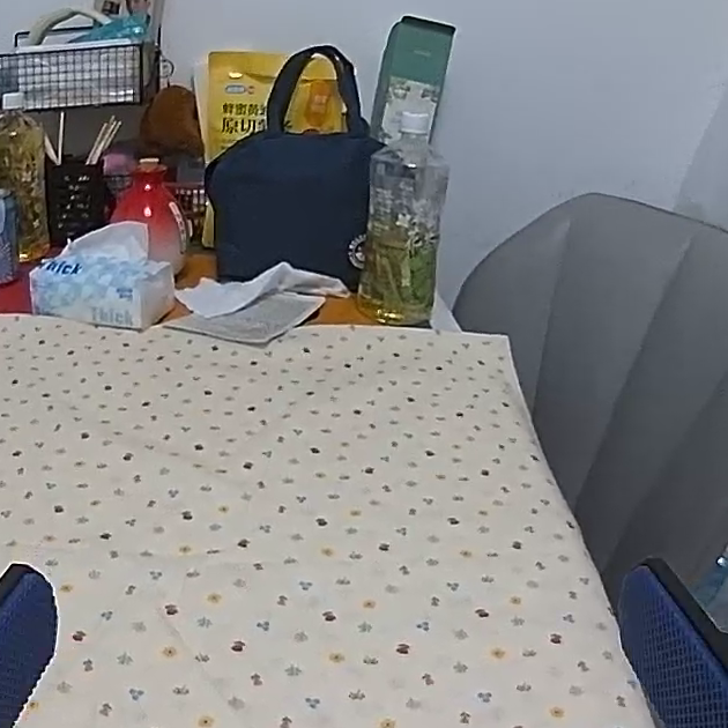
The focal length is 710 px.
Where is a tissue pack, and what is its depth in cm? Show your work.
Pixel: (118, 290)
Endpoints: (97, 324), (105, 252)
Apparent size = sqrt((105 - 97)**2 + (324 - 252)**2) = 72 px
Real size ~ 7.6 cm
Depth = focal length * real size / apparent size = 710 * 7.6 / 72 = 74.9 cm
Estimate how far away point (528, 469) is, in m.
0.54
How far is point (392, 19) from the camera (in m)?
1.04
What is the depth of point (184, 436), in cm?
54.8
